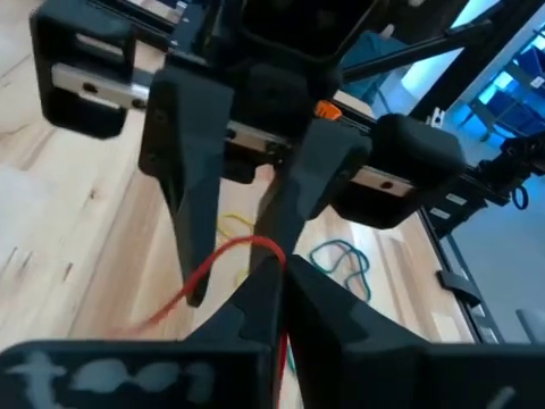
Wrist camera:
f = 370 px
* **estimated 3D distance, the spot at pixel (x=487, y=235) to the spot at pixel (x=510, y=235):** 366 millimetres.
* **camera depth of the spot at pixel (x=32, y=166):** 292 millimetres.
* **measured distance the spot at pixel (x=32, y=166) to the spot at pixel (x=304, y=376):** 301 millimetres.
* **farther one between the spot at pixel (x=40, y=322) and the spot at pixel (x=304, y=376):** The spot at pixel (x=40, y=322).
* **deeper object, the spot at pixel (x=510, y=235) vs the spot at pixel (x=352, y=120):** The spot at pixel (x=510, y=235).
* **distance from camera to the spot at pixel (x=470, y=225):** 2837 millimetres.
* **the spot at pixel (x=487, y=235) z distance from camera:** 2860 millimetres.
